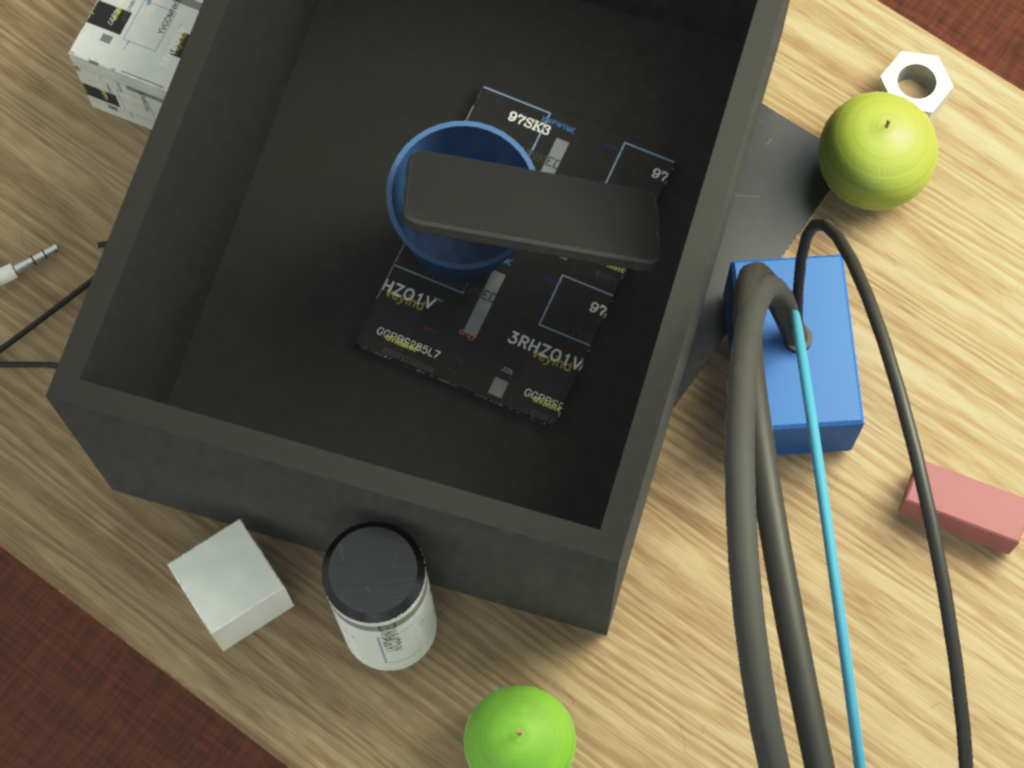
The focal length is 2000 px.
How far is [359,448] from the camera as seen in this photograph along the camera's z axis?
117.3cm

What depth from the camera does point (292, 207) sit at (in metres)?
1.224

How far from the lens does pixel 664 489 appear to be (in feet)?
3.827

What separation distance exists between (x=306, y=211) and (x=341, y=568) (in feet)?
0.952

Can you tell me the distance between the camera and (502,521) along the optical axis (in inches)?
38.80

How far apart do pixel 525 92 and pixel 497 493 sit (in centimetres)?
26.0

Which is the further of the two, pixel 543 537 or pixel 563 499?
pixel 563 499

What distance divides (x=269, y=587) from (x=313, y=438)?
11.0 cm

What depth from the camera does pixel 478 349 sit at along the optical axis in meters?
1.182

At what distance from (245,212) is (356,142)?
0.267ft

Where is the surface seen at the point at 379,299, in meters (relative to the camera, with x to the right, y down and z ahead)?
(-0.079, -0.050, 1.193)

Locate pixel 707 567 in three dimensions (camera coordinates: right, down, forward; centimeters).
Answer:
(11.2, 10.5, 115.1)

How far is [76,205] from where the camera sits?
4.034ft

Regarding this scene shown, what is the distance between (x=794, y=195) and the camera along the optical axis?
1.224 meters

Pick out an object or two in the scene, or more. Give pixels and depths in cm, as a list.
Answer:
- can [380, 595]: 101.1 cm
- plug [26, 263]: 120.9 cm

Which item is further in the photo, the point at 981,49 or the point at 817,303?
the point at 981,49

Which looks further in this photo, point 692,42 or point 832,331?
point 692,42

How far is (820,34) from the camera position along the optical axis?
126.3 cm
